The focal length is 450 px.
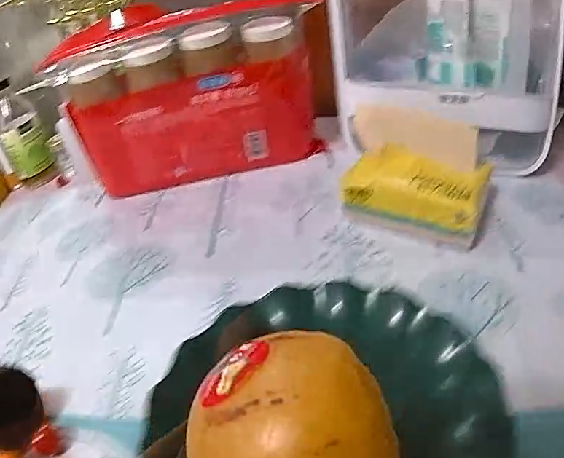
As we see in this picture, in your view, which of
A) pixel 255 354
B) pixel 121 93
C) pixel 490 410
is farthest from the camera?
pixel 121 93

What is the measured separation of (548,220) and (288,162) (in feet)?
1.03

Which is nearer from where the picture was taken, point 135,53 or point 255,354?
point 255,354

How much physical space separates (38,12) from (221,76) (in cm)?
42.8

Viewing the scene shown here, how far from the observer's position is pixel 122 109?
18.74 inches

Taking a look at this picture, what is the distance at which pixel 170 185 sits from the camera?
0.56 metres

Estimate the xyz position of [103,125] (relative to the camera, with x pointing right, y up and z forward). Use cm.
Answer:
(-20.4, 13.0, 48.4)

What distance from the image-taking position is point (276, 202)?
19.49 inches

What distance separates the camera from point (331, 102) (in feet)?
2.16

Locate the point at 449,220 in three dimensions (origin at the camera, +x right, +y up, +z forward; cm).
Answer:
(14.9, 1.3, 38.2)

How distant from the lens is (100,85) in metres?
0.46

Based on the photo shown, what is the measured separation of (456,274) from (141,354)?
0.28 metres

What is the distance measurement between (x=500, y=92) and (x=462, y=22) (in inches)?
3.44

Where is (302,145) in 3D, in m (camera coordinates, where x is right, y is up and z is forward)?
(0.024, 0.106, 0.554)

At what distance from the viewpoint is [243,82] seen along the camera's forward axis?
47.8 centimetres

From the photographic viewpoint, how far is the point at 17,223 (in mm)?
584

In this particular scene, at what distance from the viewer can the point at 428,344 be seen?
294 millimetres

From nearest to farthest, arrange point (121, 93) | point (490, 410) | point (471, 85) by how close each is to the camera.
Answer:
point (490, 410) → point (471, 85) → point (121, 93)

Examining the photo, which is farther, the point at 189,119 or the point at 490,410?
the point at 189,119

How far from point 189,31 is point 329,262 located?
0.30 meters

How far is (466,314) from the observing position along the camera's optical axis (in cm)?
33.2

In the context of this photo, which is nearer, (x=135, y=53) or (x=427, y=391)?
(x=427, y=391)

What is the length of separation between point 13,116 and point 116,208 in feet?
0.93
